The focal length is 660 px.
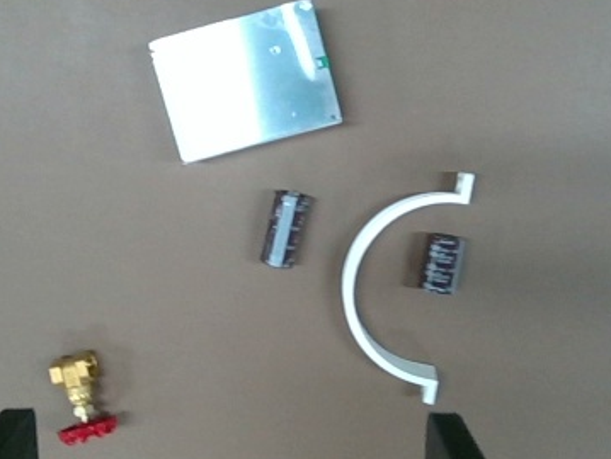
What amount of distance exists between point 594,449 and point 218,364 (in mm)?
345

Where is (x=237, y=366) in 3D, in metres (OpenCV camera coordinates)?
(-0.061, 0.122, 0.595)

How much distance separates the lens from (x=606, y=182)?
56.3 cm

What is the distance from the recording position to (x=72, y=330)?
1.931ft

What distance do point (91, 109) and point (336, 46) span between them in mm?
214

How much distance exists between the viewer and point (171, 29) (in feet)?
1.766

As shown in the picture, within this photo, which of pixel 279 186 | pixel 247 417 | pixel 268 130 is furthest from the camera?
pixel 247 417

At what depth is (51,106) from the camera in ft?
1.804

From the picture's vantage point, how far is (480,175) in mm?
562

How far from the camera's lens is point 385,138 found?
1.826ft

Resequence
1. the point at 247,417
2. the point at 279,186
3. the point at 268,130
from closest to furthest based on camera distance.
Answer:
the point at 268,130, the point at 279,186, the point at 247,417

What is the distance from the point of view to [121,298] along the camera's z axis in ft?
1.913

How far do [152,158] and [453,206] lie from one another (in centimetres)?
26.0

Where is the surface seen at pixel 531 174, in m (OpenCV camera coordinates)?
(0.190, -0.047, 0.562)

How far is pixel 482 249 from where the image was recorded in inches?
22.60

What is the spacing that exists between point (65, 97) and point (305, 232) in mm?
235

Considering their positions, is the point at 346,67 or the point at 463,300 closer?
the point at 346,67

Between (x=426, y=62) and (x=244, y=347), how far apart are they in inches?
11.51

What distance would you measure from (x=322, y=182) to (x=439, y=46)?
0.486ft

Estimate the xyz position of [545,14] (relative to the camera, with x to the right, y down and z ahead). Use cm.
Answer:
(19.5, -17.6, 53.7)

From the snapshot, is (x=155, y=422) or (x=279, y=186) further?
(x=155, y=422)

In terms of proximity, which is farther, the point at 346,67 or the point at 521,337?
the point at 521,337

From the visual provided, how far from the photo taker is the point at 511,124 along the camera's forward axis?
55.4 cm
